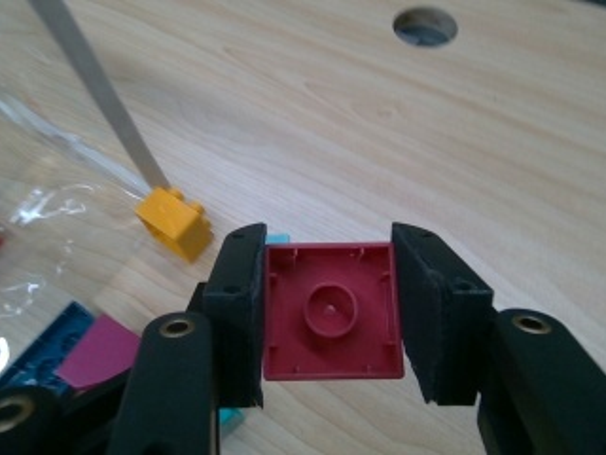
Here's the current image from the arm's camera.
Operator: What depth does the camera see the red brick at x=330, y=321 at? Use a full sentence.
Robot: In camera coordinates, the red brick at x=330, y=321 has a depth of 0.092 m.
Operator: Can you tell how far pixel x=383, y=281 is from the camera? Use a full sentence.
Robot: Measured from the camera, pixel x=383, y=281 is 0.096 m away.
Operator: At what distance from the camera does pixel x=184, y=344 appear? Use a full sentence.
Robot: Pixel x=184, y=344 appears at a camera distance of 0.064 m.
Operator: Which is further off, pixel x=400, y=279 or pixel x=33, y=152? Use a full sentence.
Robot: For pixel x=400, y=279 versus pixel x=33, y=152, the deeper object is pixel x=33, y=152.
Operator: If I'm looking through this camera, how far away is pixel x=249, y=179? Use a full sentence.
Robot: The range from the camera to pixel x=249, y=179 is 0.259 m.
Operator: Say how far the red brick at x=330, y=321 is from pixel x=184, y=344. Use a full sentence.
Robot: distance from the red brick at x=330, y=321 to pixel x=184, y=344 is roughly 0.038 m
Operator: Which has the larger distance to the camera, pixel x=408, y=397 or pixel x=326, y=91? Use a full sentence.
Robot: Of pixel x=408, y=397 and pixel x=326, y=91, the more distant from the viewpoint is pixel x=326, y=91.
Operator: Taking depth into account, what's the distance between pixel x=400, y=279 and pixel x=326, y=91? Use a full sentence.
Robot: The estimated distance from pixel x=326, y=91 to pixel x=400, y=279 is 0.227 m.
